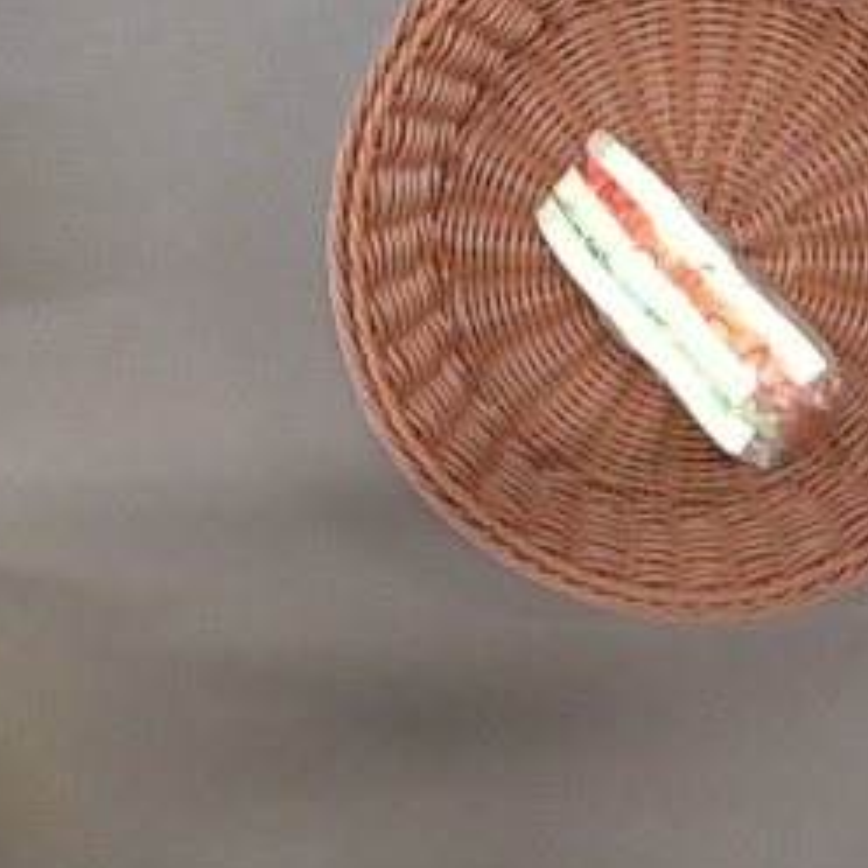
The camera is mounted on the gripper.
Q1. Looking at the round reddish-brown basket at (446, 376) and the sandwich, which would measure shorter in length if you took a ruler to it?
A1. the sandwich

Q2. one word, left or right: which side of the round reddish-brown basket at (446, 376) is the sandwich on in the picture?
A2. right

